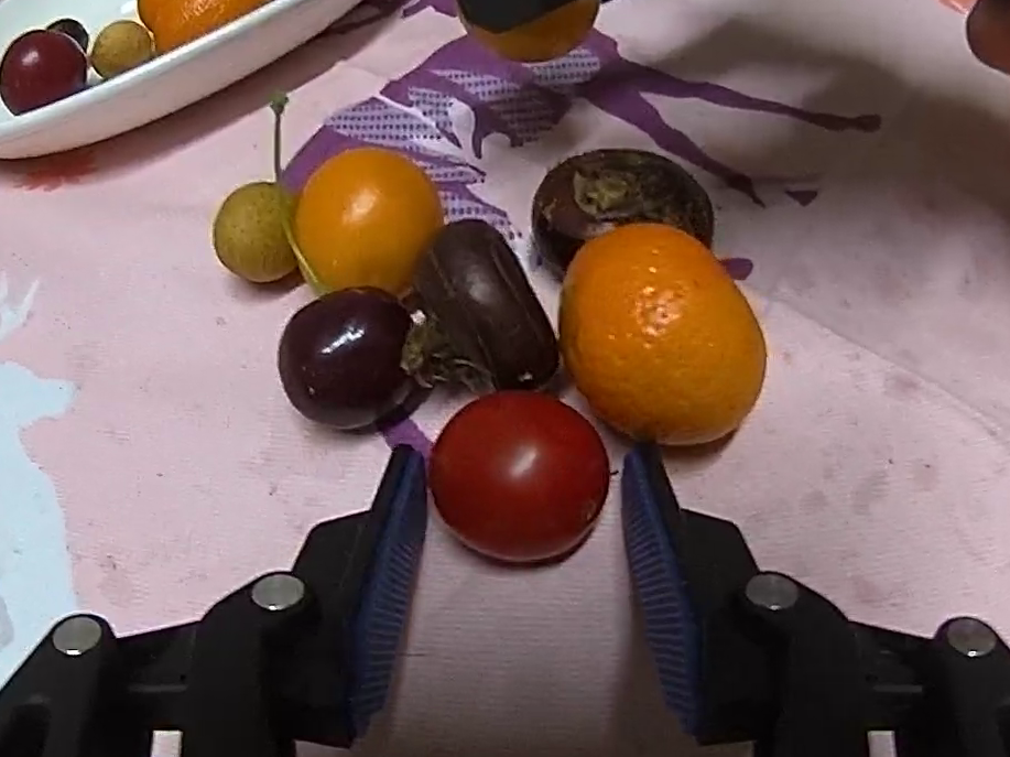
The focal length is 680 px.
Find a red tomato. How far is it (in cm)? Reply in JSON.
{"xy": [521, 475], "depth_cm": 10.4}
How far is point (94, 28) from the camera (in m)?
0.277
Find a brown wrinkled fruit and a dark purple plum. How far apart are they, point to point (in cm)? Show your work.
Brown wrinkled fruit: at (485, 302), depth ≈ 11.7 cm
Dark purple plum: at (347, 357), depth ≈ 12.3 cm
Difference across the image ≈ 2.8 cm
Depth difference = 12.3 - 11.7 = 0.6 cm
Distance = √(difference across the image² + depth difference²) = √(2.8² + 0.6²) = 2.9 cm
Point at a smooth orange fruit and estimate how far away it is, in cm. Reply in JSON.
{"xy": [369, 219], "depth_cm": 14.1}
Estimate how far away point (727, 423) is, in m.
0.111
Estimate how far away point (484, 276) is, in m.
0.118
